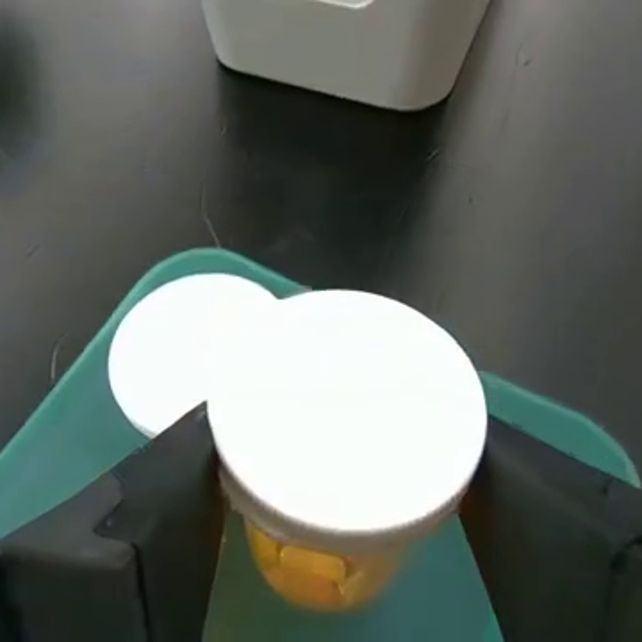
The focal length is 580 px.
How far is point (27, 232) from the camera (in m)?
0.250
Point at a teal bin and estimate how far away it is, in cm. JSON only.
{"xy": [75, 437], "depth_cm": 20.5}
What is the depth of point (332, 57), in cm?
25.6
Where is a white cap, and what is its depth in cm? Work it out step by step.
Position in the image: (186, 312)
Opposite edges: (124, 414), (222, 275)
Apparent size = sqrt((222 - 124)^2 + (414 - 275)^2) = 170 px
Real size: about 4.6 cm
Depth = focal length * real size / apparent size = 580 * 4.6 / 170 = 15.7 cm
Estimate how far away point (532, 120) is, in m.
0.272
